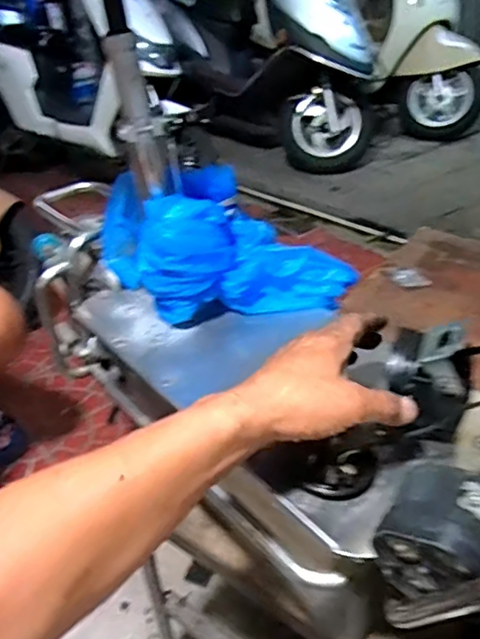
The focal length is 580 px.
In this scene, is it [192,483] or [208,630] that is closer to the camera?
[192,483]

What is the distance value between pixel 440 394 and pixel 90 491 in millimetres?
278

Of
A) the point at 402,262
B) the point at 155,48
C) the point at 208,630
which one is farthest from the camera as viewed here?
the point at 155,48

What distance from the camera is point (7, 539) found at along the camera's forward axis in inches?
12.24

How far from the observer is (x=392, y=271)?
103.0 centimetres

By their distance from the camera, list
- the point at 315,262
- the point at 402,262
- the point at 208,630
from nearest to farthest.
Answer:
1. the point at 315,262
2. the point at 208,630
3. the point at 402,262

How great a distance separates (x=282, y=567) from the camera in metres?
0.481

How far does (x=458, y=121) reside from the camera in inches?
104.23

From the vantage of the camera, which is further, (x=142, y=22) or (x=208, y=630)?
(x=142, y=22)

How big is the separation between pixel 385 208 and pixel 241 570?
1.839m

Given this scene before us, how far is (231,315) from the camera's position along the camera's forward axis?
66.4 cm

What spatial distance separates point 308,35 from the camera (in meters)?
2.214

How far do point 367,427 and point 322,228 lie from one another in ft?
5.486

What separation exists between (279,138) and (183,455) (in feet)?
7.958

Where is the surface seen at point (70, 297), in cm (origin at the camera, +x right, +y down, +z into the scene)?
(-22.7, -3.0, 77.1)

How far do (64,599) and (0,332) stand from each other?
0.726 m

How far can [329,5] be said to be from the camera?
2256 mm

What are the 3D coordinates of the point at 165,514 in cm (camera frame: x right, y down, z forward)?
(-4.7, 12.2, 36.7)

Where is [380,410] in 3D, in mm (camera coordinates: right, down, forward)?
(101, 65, 416)

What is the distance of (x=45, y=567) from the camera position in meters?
0.312

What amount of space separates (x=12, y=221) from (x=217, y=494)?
1.265 metres

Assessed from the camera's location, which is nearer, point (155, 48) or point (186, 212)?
point (186, 212)

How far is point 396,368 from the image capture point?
1.520 feet
